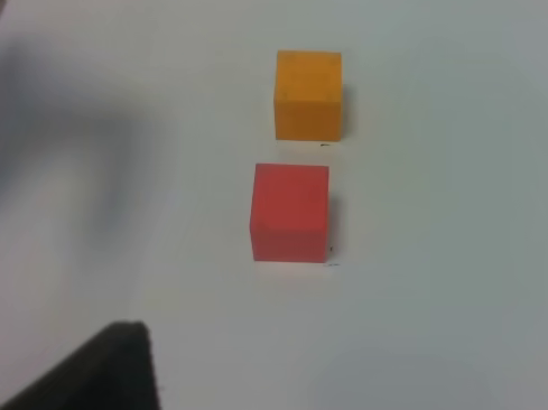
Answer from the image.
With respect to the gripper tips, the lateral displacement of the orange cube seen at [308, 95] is 2.5 cm left.
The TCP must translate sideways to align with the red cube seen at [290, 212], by 3.3 cm left.
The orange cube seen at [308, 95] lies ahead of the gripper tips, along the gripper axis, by 29.9 cm.
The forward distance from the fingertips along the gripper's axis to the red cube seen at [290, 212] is 22.8 cm.
